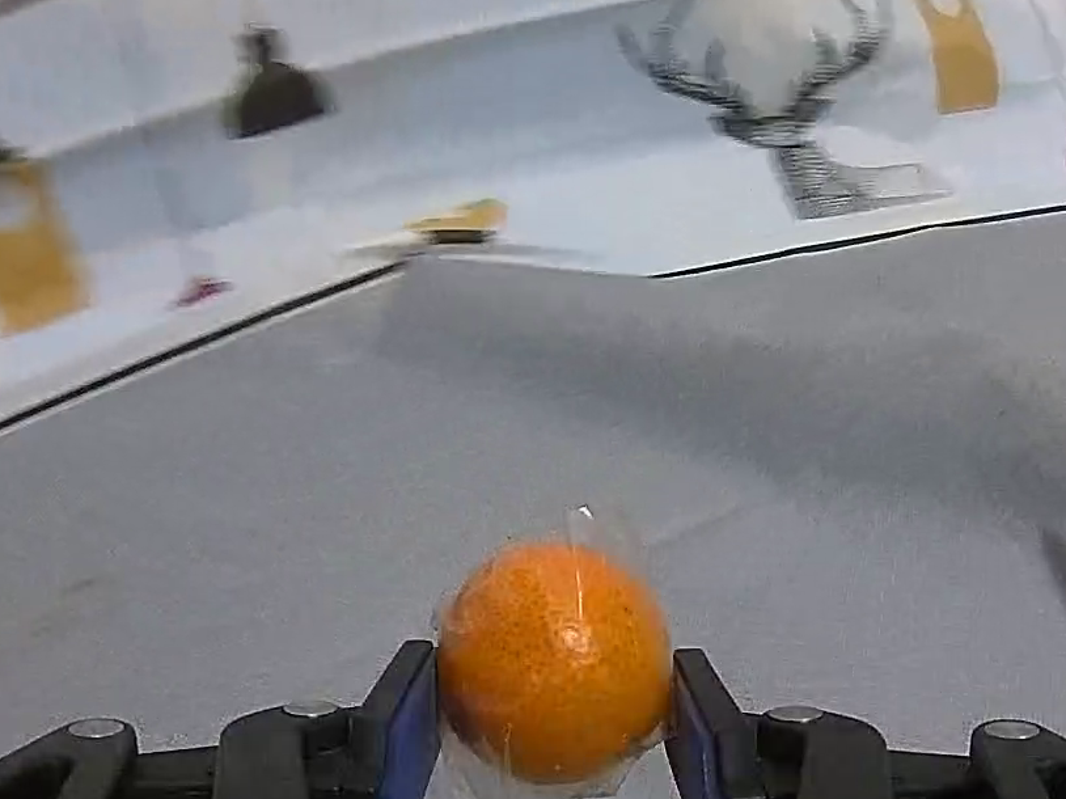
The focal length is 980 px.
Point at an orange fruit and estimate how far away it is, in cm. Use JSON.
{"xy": [553, 662], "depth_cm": 12.1}
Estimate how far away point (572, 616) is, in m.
0.124
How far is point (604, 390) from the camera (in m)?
0.395
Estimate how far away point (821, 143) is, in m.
0.588
